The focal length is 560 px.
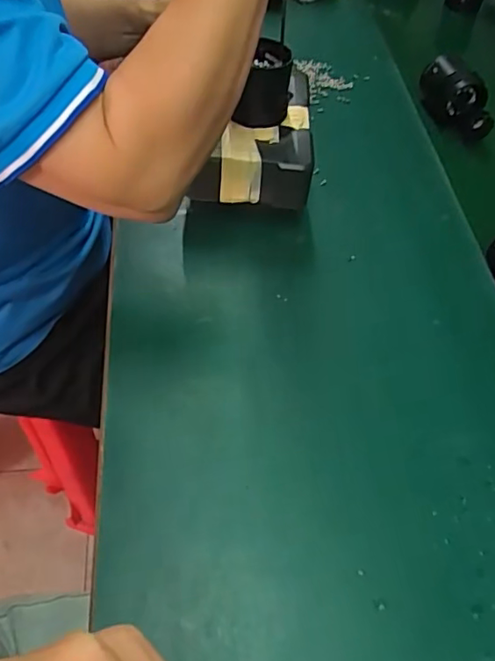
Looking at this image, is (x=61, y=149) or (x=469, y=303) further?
(x=469, y=303)

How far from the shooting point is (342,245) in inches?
21.26

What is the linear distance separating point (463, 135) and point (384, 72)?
152mm

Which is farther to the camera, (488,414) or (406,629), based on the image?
(488,414)

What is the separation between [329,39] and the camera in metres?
0.774

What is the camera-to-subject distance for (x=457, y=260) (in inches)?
21.31

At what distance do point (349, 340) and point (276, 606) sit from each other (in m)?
0.218

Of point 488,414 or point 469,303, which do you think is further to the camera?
point 469,303

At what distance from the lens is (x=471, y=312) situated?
0.503 meters

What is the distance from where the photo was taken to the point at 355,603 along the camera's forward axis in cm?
35.1

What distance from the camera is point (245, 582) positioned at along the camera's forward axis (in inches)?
13.94

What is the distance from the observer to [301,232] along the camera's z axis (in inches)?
21.53

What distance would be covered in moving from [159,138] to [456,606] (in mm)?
356

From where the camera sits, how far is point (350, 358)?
0.467 m

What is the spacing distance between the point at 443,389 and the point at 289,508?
16.3 centimetres

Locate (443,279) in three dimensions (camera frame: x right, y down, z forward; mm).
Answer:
(181, -47, 524)

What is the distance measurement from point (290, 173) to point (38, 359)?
1.162 feet

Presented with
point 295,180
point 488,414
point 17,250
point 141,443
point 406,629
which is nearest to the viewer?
point 406,629

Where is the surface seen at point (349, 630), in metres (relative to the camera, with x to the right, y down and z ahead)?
(0.062, 0.183, 0.343)

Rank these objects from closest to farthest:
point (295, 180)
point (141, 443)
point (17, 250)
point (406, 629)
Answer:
point (406, 629) < point (141, 443) < point (295, 180) < point (17, 250)

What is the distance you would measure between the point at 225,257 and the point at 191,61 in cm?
19.7

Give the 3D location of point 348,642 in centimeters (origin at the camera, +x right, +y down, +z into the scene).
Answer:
(6.1, 18.8, 34.0)

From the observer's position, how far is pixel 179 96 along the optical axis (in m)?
0.364
